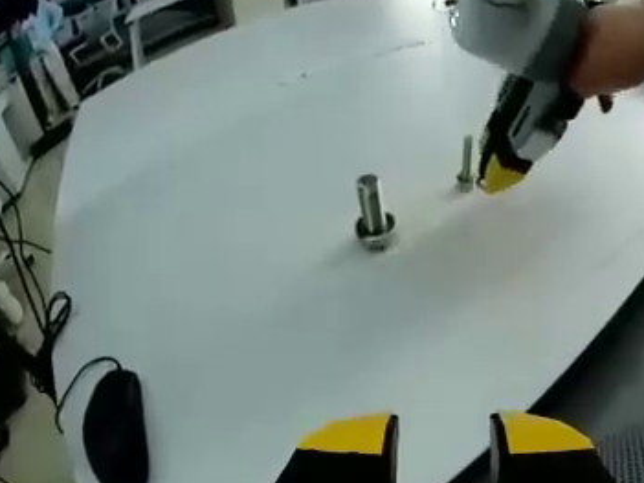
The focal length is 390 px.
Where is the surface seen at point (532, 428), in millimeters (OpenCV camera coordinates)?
(52, 50, 82)

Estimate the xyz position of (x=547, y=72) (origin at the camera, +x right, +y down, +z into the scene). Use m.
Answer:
(0.132, -0.106, 0.191)

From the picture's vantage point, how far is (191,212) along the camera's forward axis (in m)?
0.454

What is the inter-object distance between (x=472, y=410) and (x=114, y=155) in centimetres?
68.4

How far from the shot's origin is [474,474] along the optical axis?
0.689 feet

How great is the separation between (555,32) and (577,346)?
0.227 meters

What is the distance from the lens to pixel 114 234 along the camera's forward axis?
0.469 metres

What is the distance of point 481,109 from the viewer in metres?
0.477

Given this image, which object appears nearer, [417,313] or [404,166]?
[417,313]

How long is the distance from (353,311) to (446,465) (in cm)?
14.3

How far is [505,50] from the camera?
187 mm

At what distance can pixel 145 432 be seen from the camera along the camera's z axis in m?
0.280

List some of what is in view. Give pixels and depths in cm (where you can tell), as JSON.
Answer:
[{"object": "black mouse", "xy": [116, 432]}, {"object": "small stud", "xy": [465, 158]}, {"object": "thick stud", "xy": [373, 208], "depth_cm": 32.3}]

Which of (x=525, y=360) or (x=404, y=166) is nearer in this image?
(x=525, y=360)

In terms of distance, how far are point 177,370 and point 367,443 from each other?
27.4 centimetres

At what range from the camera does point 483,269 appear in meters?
0.308

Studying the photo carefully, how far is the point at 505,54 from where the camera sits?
7.44 inches

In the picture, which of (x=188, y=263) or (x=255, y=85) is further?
(x=255, y=85)
